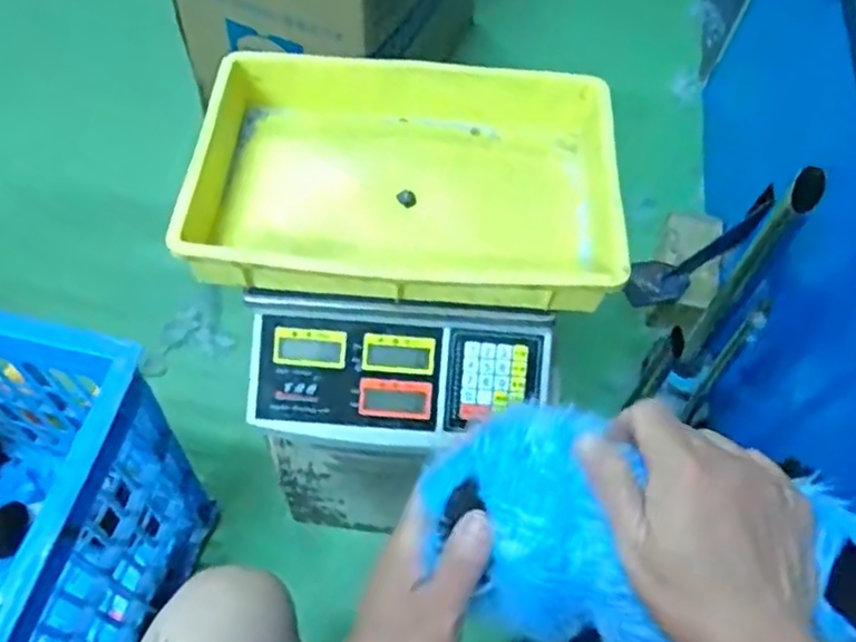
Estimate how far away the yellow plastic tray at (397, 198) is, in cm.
64.1
